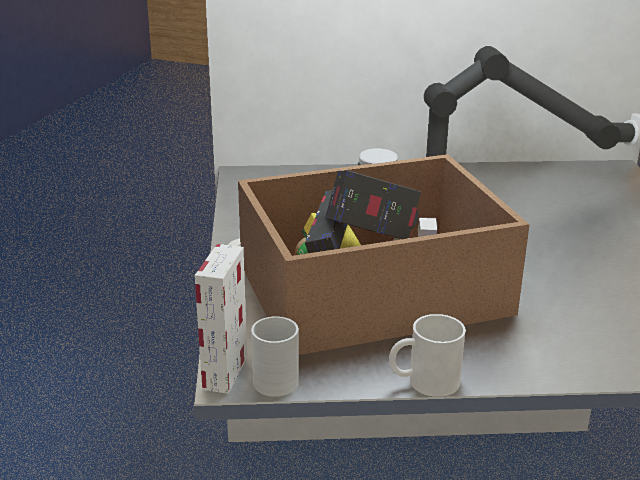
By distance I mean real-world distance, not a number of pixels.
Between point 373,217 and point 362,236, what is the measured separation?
26.0 centimetres

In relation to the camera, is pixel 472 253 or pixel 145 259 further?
pixel 145 259

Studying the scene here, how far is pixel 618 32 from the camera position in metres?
1.96

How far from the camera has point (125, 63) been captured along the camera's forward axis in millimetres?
5260

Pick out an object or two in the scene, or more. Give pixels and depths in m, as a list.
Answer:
- box [221, 317]: 1.251 m
- block [427, 227]: 1.538 m

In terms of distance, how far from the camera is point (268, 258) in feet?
4.67

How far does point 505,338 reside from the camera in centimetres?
144.4

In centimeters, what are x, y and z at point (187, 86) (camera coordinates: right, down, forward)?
(-74.3, -86.1, 506.7)

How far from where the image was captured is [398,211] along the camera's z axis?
1434 mm

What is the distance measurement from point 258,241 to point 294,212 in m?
0.16

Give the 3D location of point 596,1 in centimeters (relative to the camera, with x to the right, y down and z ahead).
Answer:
(58.8, -50.7, 192.1)

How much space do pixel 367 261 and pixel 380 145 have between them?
73.3cm

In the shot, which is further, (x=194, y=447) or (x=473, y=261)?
(x=194, y=447)

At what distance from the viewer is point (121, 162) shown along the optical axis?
4.10 m

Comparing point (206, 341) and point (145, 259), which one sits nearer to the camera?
point (206, 341)

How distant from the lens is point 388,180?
164.7 centimetres

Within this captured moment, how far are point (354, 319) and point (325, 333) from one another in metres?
0.05

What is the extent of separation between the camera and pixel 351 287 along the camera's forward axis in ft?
4.50
